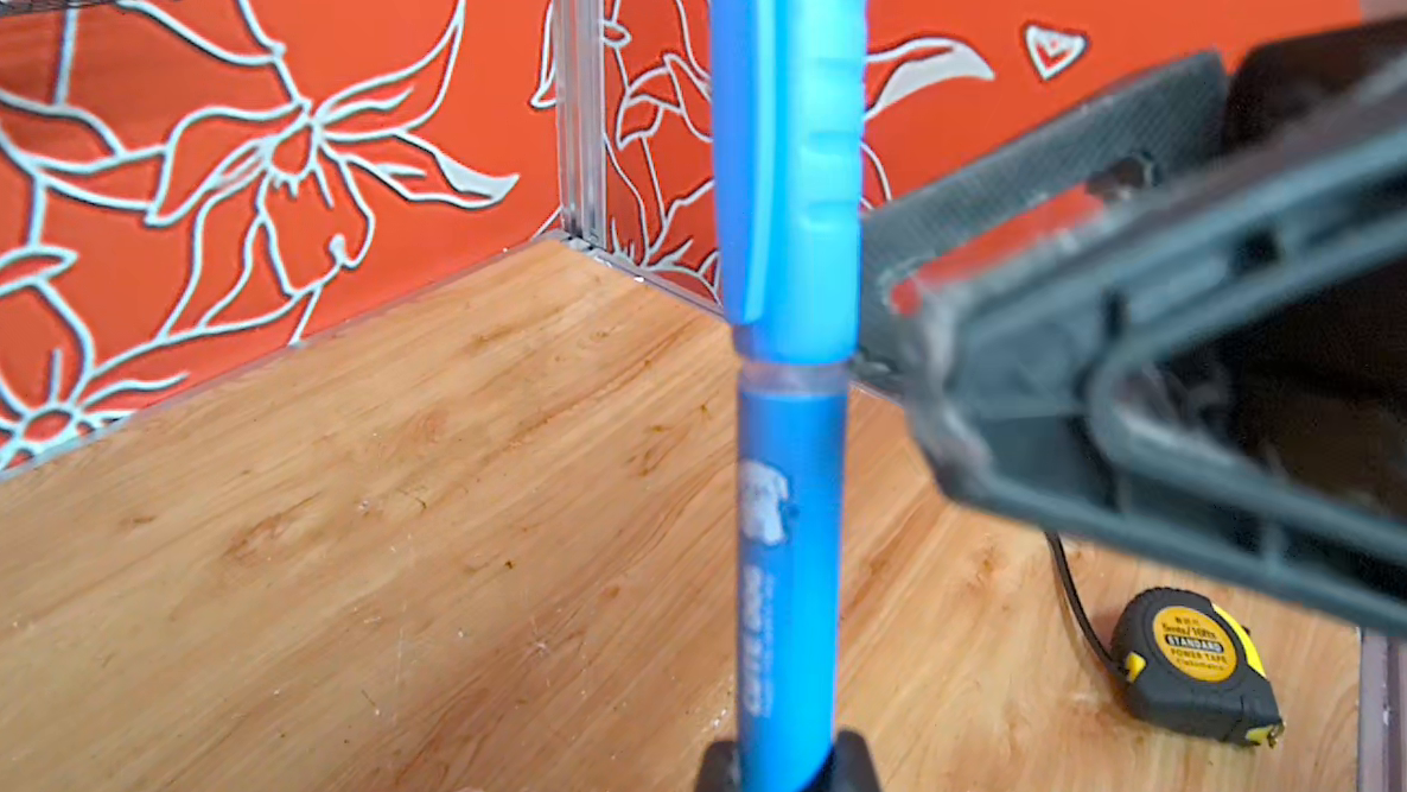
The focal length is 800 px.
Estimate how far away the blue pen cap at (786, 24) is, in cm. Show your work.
Actual size: about 1.4 cm
Edges: (712, 22), (865, 27)
Size in pixels = sqrt((865 - 712)^2 + (27 - 22)^2) = 153 px
Depth = focal length * actual size / size in pixels = 800 * 1.4 / 153 = 7.3 cm
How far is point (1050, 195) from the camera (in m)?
0.128
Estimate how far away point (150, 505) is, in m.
0.476
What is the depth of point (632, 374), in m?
0.629
